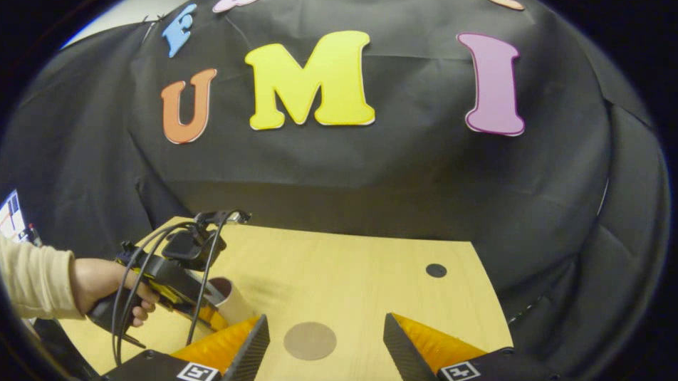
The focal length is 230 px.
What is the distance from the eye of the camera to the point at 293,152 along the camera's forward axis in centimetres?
62.2

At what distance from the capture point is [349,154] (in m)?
0.577

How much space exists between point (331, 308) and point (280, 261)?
0.694 ft

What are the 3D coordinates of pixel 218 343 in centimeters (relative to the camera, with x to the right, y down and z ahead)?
(-6.4, 9.0, 8.2)

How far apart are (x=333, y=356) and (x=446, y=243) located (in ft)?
1.575

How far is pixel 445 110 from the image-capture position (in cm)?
46.4

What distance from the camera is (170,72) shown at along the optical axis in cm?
62.6

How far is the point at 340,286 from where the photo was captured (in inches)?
17.70

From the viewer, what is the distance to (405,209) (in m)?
0.595

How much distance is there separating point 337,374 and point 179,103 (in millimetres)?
1028

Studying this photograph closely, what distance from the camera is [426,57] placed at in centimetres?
43.2

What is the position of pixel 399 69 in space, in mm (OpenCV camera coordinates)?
(147, -335, 464)

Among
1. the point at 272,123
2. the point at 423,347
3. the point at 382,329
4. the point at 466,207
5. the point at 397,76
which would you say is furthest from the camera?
the point at 272,123

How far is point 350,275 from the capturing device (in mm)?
486

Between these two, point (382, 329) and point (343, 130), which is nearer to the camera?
point (382, 329)

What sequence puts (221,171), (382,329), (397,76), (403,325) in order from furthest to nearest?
(221,171) > (397,76) > (382,329) > (403,325)

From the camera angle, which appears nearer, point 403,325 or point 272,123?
point 403,325

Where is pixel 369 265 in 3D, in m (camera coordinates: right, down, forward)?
(0.077, 0.204, 0.521)

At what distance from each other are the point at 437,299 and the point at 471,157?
1.251ft

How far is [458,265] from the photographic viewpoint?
0.498 meters

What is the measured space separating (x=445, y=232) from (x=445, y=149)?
0.885 ft

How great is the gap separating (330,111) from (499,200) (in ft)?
1.687

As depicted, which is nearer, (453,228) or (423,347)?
(423,347)
